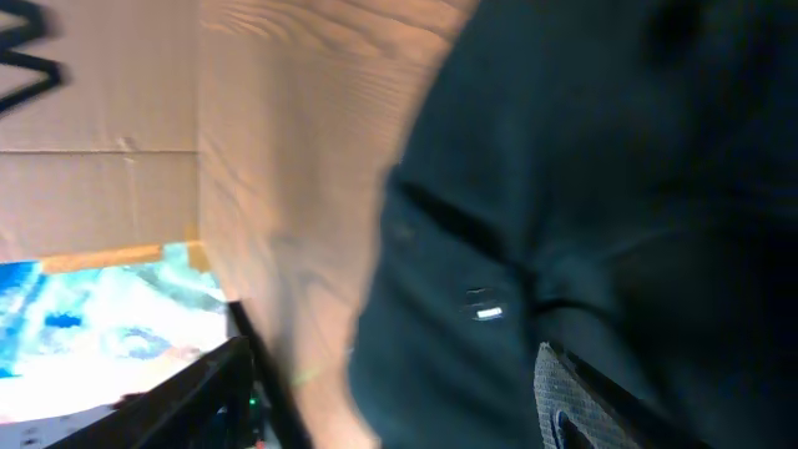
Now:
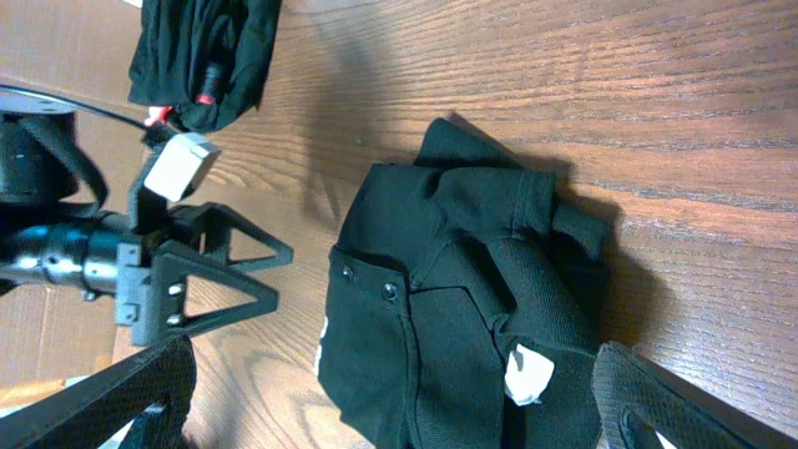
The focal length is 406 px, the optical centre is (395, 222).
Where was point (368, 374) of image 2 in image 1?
[446, 416]
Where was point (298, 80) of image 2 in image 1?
out of view
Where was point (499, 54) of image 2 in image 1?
out of view
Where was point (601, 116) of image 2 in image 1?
out of view
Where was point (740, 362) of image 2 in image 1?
out of view
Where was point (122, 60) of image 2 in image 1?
out of view
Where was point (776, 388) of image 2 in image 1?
out of view
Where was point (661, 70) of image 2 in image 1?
out of view
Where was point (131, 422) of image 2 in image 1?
on the gripper
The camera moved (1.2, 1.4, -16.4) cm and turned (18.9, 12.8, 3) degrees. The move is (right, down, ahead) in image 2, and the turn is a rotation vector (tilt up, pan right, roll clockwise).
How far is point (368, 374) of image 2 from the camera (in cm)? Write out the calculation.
Match in image 1: (446, 416)
Lens distortion: small
Without the rotation = (446, 416) rotated by (-18.9, -12.8, -3) degrees = (372, 616)
Shift in y = 616 - 374 = 242 px
Pixels from centre = 616 - 222 = 394 px
Depth = (focal length * move down - pixels from centre * move ahead) / shift = (406 * 1.4 - 394 * (-16.4)) / 242 = (568.4 - (-6461.6)) / 242 = 7030 / 242 = 29.0 cm
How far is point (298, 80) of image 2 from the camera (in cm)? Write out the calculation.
Match in image 1: out of view, so can't triangulate
Depth ≈ 47.6 cm
